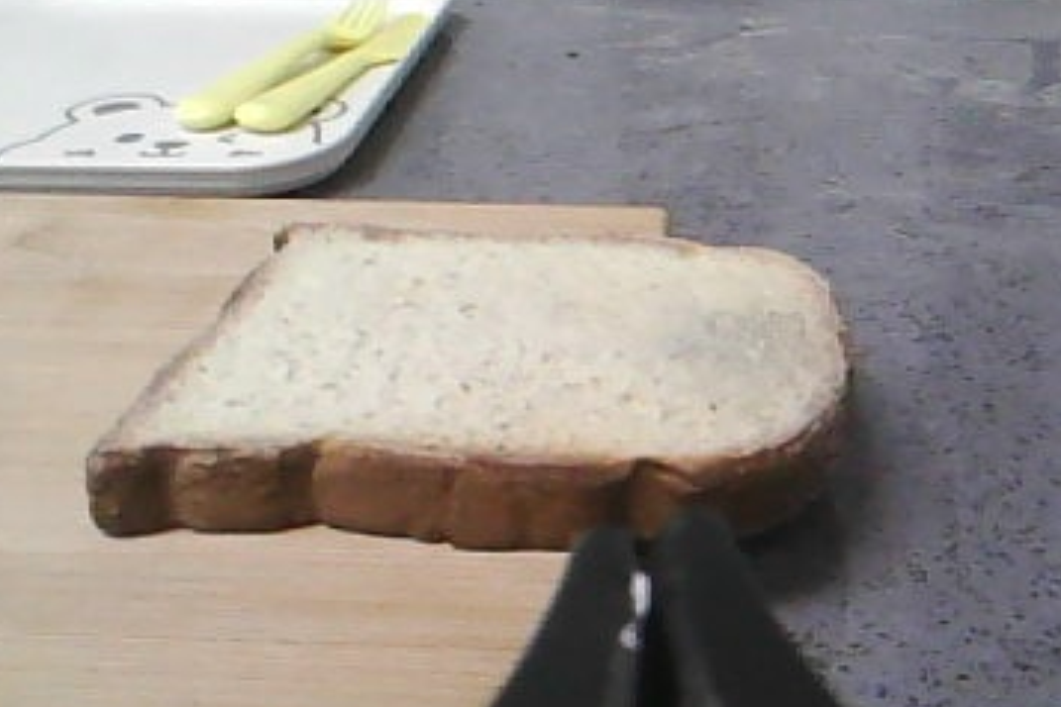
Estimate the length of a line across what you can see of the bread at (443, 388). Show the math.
Physical span ≈ 13.7 cm
Endpoints: (156, 378), (842, 403)
Span in pixels = √((842 − 156)² + (403 − 378)²) = 686 px
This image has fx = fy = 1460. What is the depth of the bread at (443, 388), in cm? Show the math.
Depth = focal length × physical span ÷ span in pixels = 1460 × 13.7 ÷ 686 = 29.2 cm
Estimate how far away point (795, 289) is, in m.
0.333
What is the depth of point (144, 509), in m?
0.271
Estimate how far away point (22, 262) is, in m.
0.391
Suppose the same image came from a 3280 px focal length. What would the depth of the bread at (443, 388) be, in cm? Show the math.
Depth = focal length × physical span ÷ span in pixels = 3280 × 13.7 ÷ 686 = 65.5 cm
